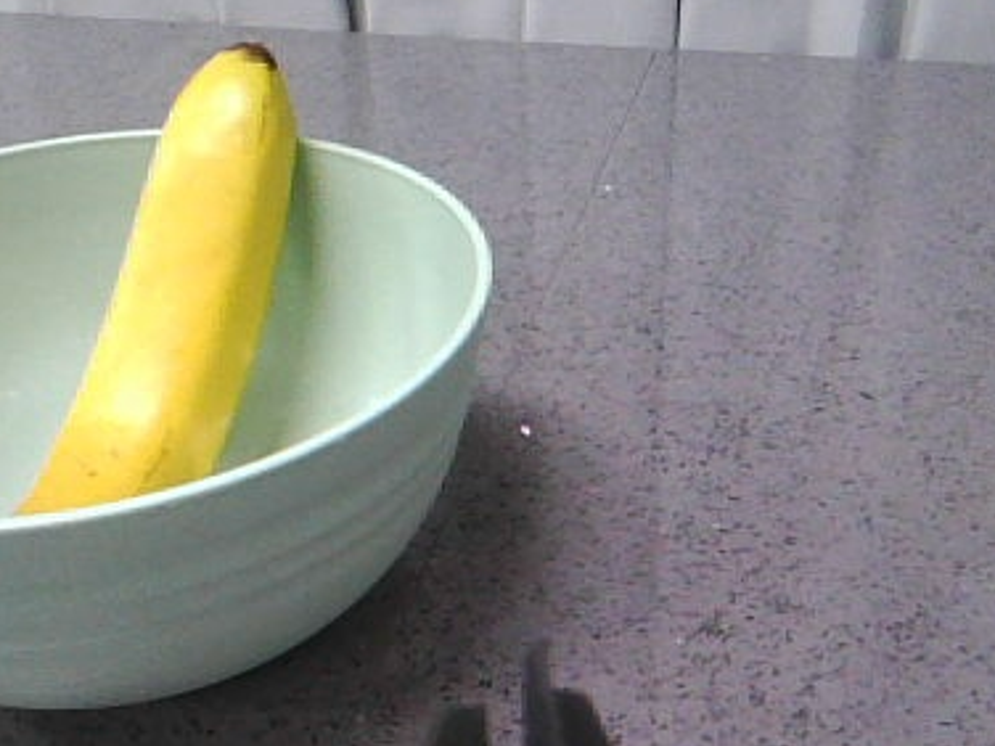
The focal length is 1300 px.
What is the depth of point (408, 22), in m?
0.790
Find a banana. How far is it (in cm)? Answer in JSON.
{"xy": [162, 384], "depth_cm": 35.2}
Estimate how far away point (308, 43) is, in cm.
78.3
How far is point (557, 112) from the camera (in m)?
0.679
